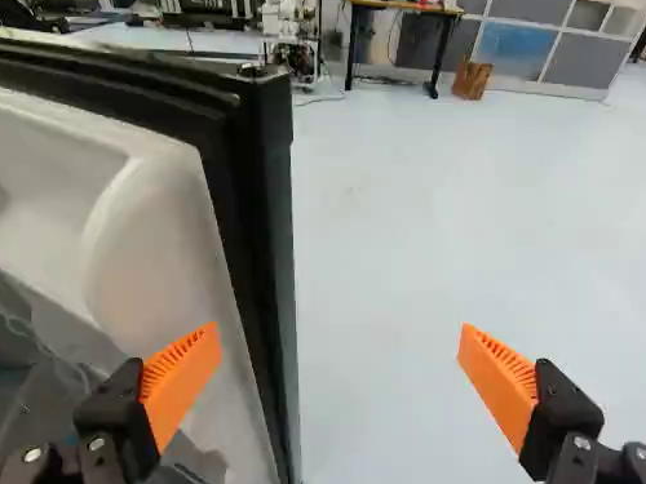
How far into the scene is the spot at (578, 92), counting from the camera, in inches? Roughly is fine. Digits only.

136

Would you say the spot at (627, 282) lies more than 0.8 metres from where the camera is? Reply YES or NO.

YES

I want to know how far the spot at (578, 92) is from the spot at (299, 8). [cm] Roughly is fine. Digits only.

325

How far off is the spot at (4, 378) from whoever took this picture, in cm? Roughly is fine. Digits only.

56

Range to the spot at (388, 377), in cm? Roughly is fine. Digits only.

87

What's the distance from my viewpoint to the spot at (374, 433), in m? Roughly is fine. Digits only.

0.75

